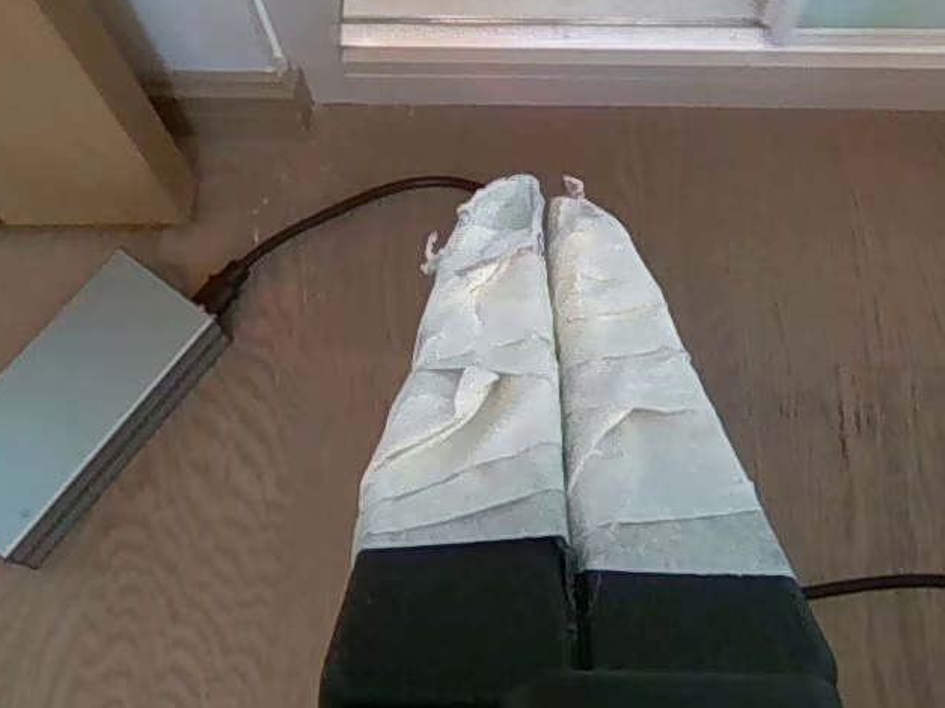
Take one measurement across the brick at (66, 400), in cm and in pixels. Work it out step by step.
Actual size ~ 11.3 cm
Opposite edges: (16, 356), (131, 459)
Size in pixels = sqrt((131 - 16)**2 + (459 - 356)**2) = 154 px
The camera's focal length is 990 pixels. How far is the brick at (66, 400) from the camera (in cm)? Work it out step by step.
Distance = focal length * actual size / size in pixels = 990 * 11.3 / 154 = 72.6 cm
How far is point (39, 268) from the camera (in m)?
0.81
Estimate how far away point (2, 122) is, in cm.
64.7
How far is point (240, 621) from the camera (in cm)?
68.9
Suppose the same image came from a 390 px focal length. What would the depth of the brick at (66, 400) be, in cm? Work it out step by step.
Distance = focal length * actual size / size in pixels = 390 * 11.3 / 154 = 28.6 cm
